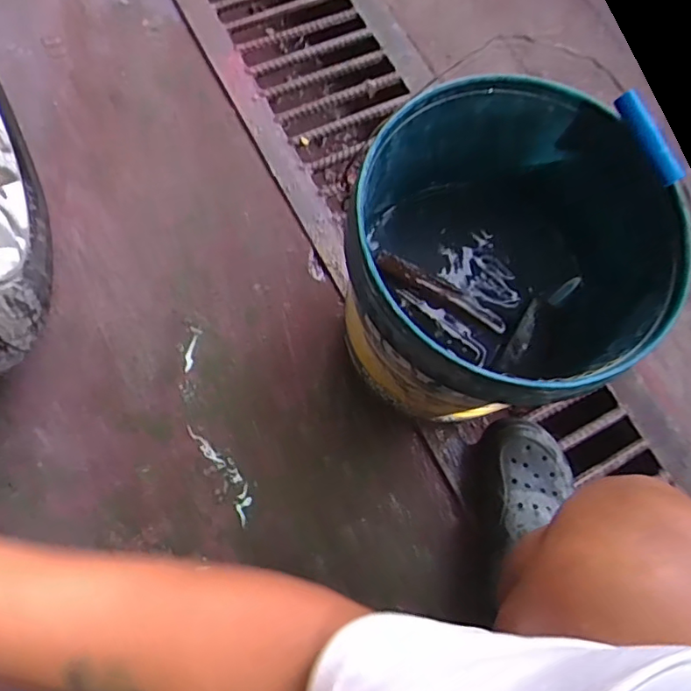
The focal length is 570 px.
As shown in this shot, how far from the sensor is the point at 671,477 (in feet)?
2.683

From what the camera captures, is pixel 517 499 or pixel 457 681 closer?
pixel 457 681

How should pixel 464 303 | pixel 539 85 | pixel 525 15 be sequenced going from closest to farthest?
pixel 539 85
pixel 464 303
pixel 525 15

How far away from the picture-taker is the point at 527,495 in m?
0.691

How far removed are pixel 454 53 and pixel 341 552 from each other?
2.771 ft

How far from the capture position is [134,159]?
883 mm

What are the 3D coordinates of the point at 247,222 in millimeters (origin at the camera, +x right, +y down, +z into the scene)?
(-148, -185, 847)

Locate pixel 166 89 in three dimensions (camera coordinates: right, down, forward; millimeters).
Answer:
(-294, -421, 919)

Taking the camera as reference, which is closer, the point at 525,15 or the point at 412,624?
the point at 412,624

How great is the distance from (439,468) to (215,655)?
499 millimetres

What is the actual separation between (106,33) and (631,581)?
107.7 centimetres

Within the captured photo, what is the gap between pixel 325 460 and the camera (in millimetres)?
766

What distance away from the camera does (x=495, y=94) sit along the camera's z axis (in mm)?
596

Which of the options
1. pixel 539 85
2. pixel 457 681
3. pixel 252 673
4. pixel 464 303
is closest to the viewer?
pixel 457 681

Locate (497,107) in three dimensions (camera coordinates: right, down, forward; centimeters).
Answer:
(16.4, -25.7, 61.1)

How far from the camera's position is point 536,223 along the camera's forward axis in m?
0.780

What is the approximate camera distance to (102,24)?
94.9 cm

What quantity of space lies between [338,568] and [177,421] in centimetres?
28.7

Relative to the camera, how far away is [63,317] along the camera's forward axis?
0.802 meters

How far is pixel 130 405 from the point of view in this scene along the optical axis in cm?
76.5

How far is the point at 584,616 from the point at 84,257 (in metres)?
0.783

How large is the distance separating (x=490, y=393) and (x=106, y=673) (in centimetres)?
33.4

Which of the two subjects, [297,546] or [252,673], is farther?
[297,546]
